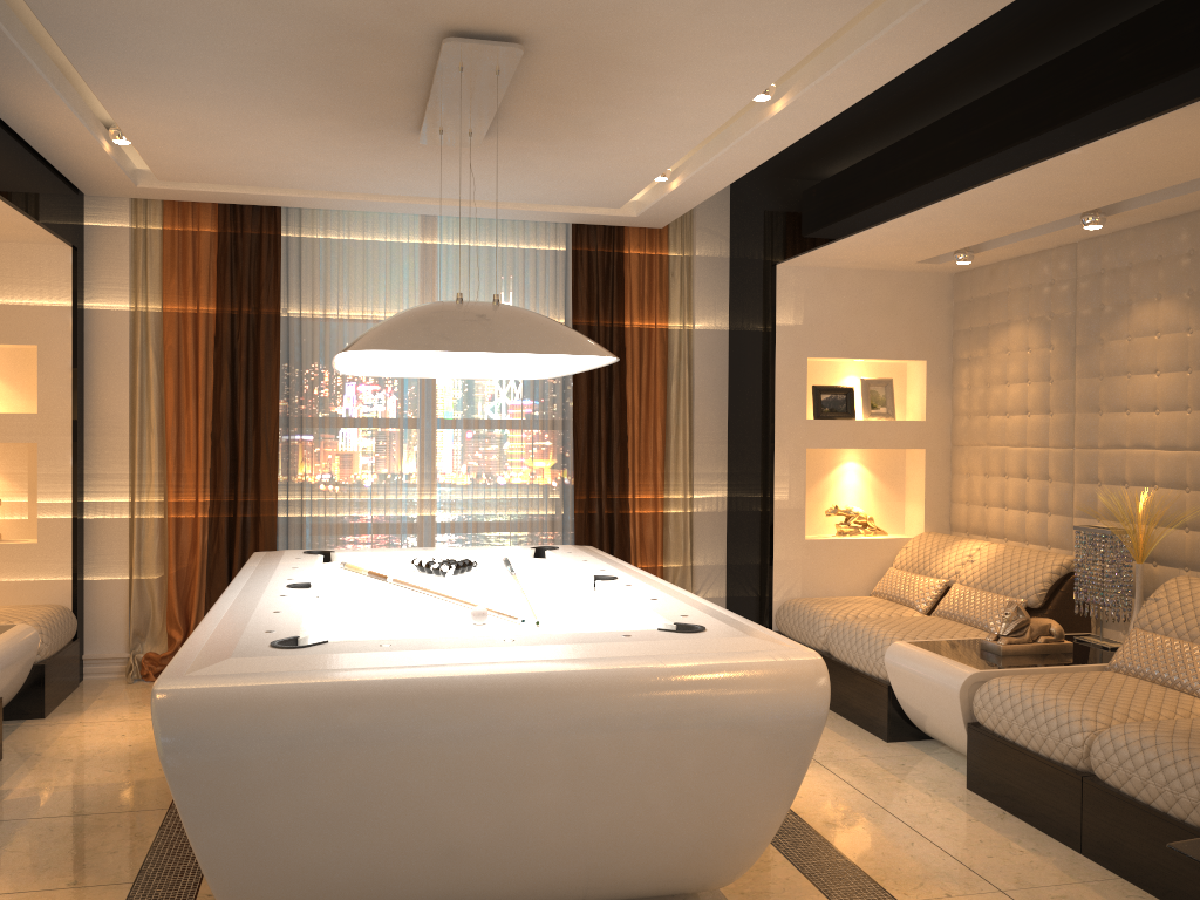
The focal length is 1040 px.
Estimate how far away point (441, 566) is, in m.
4.401
